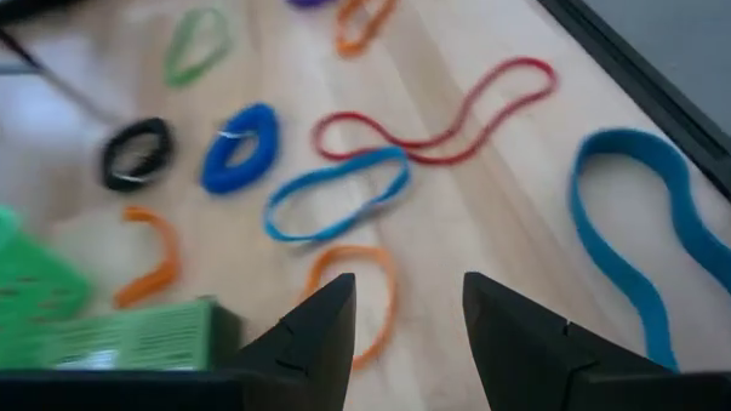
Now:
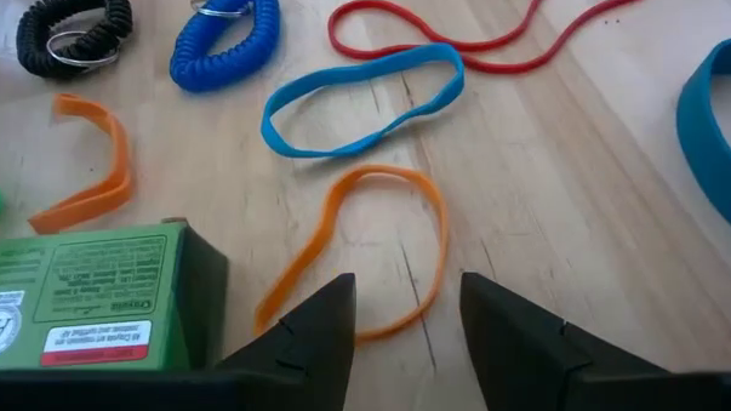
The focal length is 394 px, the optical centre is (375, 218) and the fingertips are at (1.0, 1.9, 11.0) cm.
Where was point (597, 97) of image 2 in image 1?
[510, 178]
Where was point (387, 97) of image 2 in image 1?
[356, 188]
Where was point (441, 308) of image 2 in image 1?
[394, 351]
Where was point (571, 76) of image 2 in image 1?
[492, 162]
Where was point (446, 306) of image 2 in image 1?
[398, 349]
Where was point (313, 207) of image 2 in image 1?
[301, 279]
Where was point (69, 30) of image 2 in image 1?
[129, 151]
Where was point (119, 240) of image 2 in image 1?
[169, 313]
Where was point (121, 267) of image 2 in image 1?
[172, 331]
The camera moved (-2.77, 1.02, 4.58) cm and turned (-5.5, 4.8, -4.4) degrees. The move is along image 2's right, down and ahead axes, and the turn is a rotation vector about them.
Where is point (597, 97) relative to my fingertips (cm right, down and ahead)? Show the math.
Match in image 1: (510, 178)
Lens distortion: small
Corrected for the turn = (510, 178) rotated by (5.5, -4.8, 4.4) degrees = (480, 150)
Shift in x = 480 - 597 = -117 px
Pixels from centre = 480 - 375 = 105 px
Depth = (focal length * move right - pixels from centre * move ahead) / shift = (394 * (-2.77) - 105 * 4.58) / (-117) = (-1091.38 - 480.9) / (-117) = -1572.28 / (-117) = 13.4 cm
Right of the camera = (x - centre x) * depth / focal length = (597 - 375) * 13.4 / 394 = 7.6 cm
Down from the camera = (y - centre y) * depth / focal length = (97 - 218) * 13.4 / 394 = -4.1 cm
Offset = (right, down, depth) - fingertips = (7.6, -4.1, 13.4) - (1.0, 1.9, 11.0) = (6.6, -6.0, 2.4) cm
Between the fingers? no
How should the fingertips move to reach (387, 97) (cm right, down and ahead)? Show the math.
Match in image 1: (356, 188)
Lens distortion: small
Corrected for the turn = (356, 188) rotated by (5.5, -4.8, 4.4) degrees = (326, 147)
Shift in x = 326 - 387 = -61 px
Pixels from centre = 326 - 375 = -49 px
Depth = (focal length * move right - pixels from centre * move ahead) / shift = (394 * (-2.77) - (-49) * 4.58) / (-61) = (-1091.38 - (-224.42)) / (-61) = -866.96 / (-61) = 14.2 cm
Right of the camera = (x - centre x) * depth / focal length = (387 - 375) * 14.2 / 394 = 0.4 cm
Down from the camera = (y - centre y) * depth / focal length = (97 - 218) * 14.2 / 394 = -4.4 cm
Offset = (right, down, depth) - fingertips = (0.4, -4.4, 14.2) - (1.0, 1.9, 11.0) = (-0.6, -6.3, 3.2) cm
Between the fingers? no
